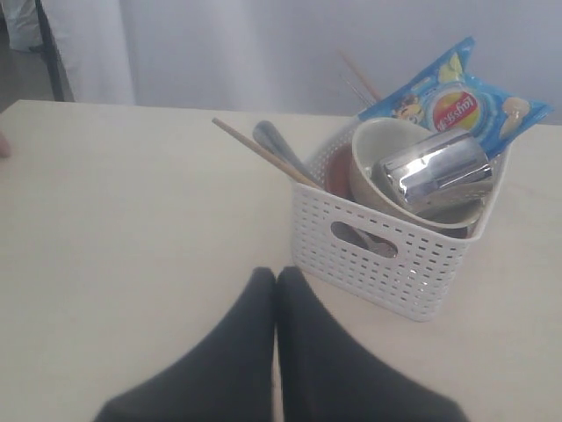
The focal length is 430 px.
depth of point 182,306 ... 36.2 centimeters
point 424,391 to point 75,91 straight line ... 101.5 centimeters
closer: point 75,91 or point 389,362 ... point 389,362
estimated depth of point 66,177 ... 50.9 centimeters
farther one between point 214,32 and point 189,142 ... point 214,32
